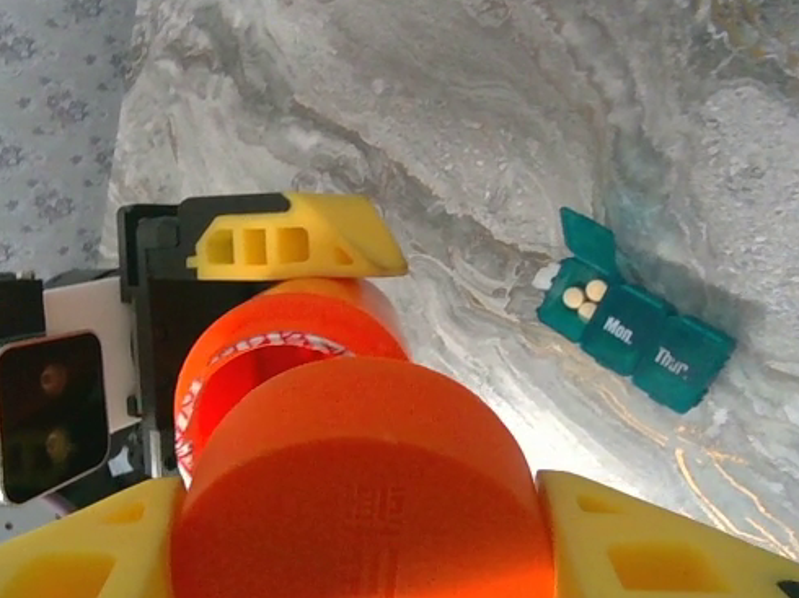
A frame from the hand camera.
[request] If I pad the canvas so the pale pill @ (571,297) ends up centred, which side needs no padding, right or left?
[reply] left
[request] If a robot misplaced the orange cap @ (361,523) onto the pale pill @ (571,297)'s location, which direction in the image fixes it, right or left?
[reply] left
